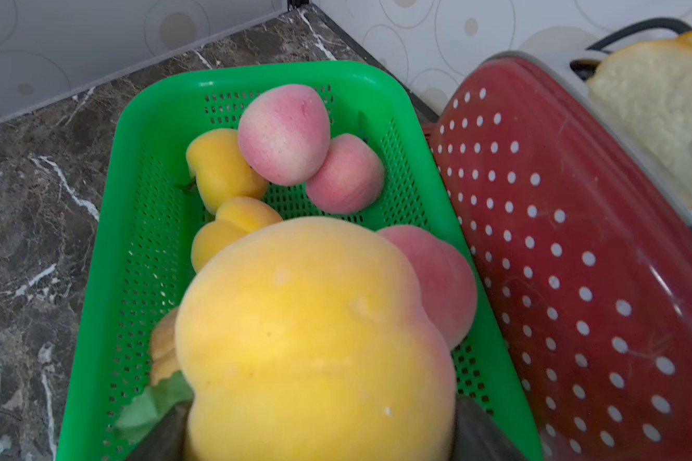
Which one is less far from the gripper tips: the yellow peach or the red white-dotted toaster? the yellow peach
